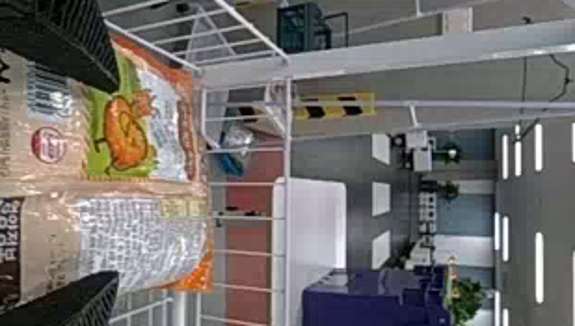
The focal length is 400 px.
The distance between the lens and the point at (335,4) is 80 inches.
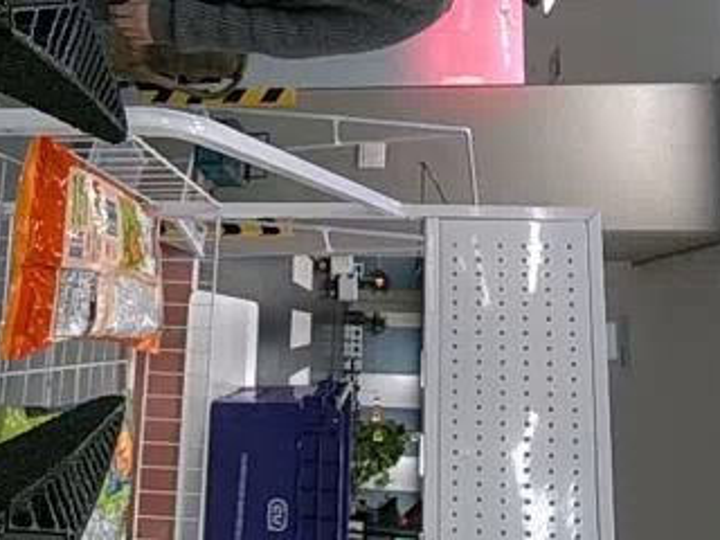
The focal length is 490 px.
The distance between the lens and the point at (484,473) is 21 inches.
